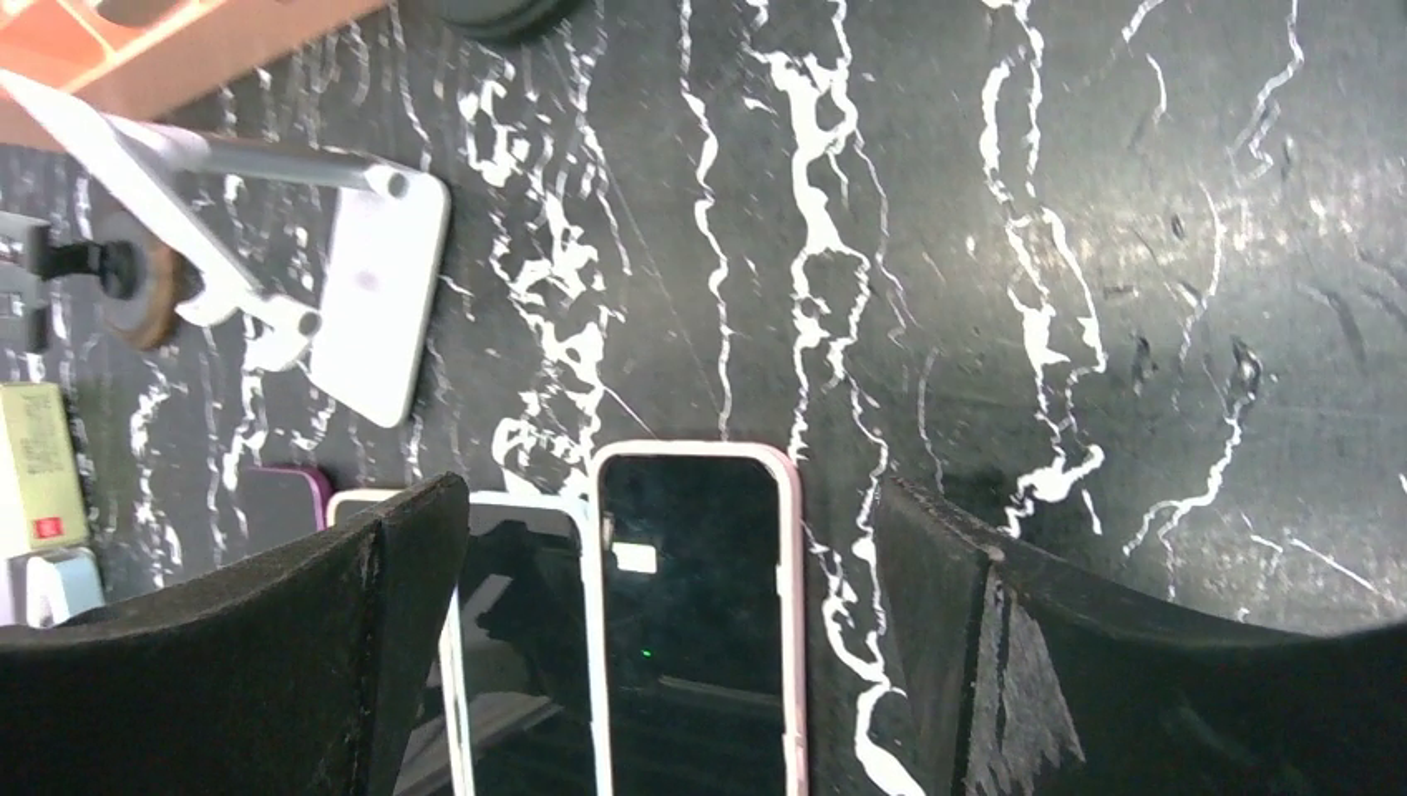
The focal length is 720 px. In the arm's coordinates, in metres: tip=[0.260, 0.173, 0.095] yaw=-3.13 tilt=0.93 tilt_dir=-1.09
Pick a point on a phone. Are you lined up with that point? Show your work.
Phone: pixel (691, 551)
Spot straight below the gripper: (821, 443)
Gap right in the image ~ -0.041 m
Gap up in the image ~ -0.038 m
Image right, in the arm's axes = (cos(yaw), sin(yaw)) = (cos(-3.13), sin(-3.13)) = (-1.000, -0.012)
Image up, in the arm's axes = (-sin(yaw), cos(yaw)) = (0.012, -1.000)
Move = gap right * image right + gap up * image up = -0.041 * (-1.000, -0.012) + (-0.038) * (0.012, -1.000) = (0.041, 0.038) m
New position = tip + move = (0.260, 0.173) + (0.041, 0.038) = (0.301, 0.211) m
Distance to move = sqrt(0.041**2 + 0.038**2) = 0.056 m
Lined up (within 0.02 m)? 0.056 >= 0.02, so no
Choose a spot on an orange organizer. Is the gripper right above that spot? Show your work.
Orange organizer: pixel (138, 67)
Spot straight below the gripper: (821, 443)
Gap right in the image ~ -0.337 m
Gap up in the image ~ 0.168 m
Image right, in the arm's axes = (cos(yaw), sin(yaw)) = (cos(-3.13), sin(-3.13)) = (-1.000, -0.012)
Image up, in the arm's axes = (-sin(yaw), cos(yaw)) = (0.012, -1.000)
Move = gap right * image right + gap up * image up = -0.337 * (-1.000, -0.012) + 0.168 * (0.012, -1.000) = (0.339, -0.164) m
New position = tip + move = (0.260, 0.173) + (0.339, -0.164) = (0.599, 0.009) m
Distance to move = sqrt(0.339**2 + (-0.164)**2) = 0.377 m
Lined up (within 0.02 m)? 0.377 >= 0.02, so no
